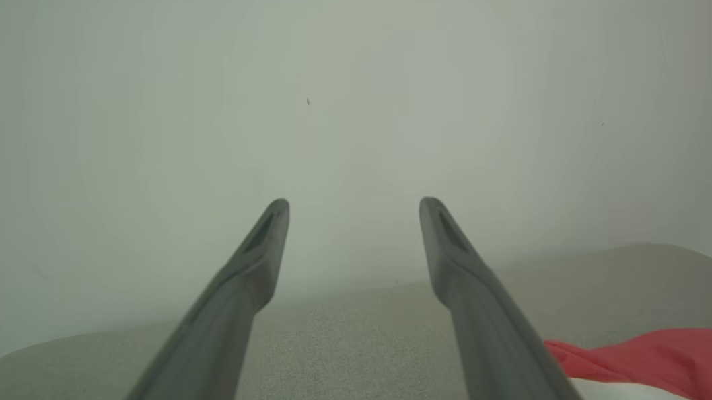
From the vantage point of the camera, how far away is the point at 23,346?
1.581 ft

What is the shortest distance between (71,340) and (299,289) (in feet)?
1.035

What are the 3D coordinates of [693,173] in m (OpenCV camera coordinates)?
(0.791, -0.062, 0.740)

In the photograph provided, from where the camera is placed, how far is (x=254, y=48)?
17.76 inches

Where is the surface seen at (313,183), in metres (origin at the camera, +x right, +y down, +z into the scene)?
(-0.068, -0.028, 0.527)

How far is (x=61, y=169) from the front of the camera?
430 millimetres

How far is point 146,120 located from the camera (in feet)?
1.446

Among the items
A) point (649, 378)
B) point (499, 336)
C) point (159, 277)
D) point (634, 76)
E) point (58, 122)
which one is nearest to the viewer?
point (499, 336)

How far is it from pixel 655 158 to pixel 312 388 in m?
0.842

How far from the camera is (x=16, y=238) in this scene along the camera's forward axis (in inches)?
17.25

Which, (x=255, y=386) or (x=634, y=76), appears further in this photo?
(x=634, y=76)

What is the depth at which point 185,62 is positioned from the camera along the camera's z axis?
0.434 meters

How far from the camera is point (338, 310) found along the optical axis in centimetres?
41.2

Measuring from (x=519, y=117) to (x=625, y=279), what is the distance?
31.1 cm

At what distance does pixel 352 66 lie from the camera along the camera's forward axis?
492mm

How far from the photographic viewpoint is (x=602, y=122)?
0.636 meters

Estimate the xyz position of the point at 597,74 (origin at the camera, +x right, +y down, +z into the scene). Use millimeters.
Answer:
(455, -236, 604)

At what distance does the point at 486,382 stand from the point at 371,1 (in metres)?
0.525

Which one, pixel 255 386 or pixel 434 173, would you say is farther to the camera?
pixel 434 173

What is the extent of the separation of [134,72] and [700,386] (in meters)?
0.656

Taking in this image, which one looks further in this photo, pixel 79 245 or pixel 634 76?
pixel 634 76

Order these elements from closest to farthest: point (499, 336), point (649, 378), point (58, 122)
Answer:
1. point (499, 336)
2. point (649, 378)
3. point (58, 122)

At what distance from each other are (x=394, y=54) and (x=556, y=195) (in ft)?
1.432
